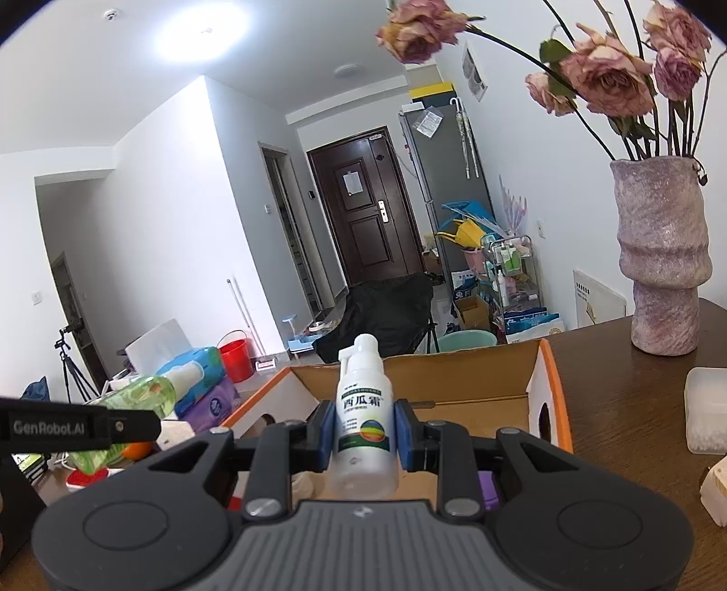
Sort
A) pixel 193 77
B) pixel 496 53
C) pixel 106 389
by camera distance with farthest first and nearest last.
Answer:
1. pixel 193 77
2. pixel 496 53
3. pixel 106 389

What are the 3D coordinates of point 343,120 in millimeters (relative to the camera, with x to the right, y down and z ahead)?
(-305, -2856, 4031)

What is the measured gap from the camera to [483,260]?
231.1 centimetres

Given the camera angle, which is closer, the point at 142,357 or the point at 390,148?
the point at 142,357

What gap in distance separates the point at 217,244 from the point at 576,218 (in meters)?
2.629

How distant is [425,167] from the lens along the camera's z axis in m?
2.647

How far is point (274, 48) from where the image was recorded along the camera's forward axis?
83.99 inches

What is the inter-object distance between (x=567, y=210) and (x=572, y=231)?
87 millimetres

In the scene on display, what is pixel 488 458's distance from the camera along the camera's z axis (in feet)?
0.278

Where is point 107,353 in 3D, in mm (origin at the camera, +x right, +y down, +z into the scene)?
(-3304, 332, 3409)

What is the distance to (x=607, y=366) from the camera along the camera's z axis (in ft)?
1.119

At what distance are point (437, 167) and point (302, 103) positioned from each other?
2.383 m

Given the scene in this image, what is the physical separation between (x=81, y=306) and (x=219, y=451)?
15.961 feet

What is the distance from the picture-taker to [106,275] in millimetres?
2988

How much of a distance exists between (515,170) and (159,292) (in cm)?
323.0

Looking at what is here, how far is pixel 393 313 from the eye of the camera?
1.693m

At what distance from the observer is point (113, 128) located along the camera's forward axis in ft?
7.163

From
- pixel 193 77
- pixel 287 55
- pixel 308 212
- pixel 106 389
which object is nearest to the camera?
pixel 106 389

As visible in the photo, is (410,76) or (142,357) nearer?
(142,357)

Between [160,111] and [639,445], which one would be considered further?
[160,111]

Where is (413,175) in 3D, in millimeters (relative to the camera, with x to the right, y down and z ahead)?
(653, -2053, 4224)

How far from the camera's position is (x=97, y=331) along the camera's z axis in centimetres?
332.0

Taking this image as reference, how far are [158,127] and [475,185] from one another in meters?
2.977
